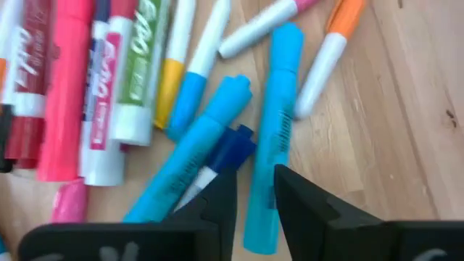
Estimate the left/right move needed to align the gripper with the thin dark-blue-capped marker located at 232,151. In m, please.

0.011 to the left

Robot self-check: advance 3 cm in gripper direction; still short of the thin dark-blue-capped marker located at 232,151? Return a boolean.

false

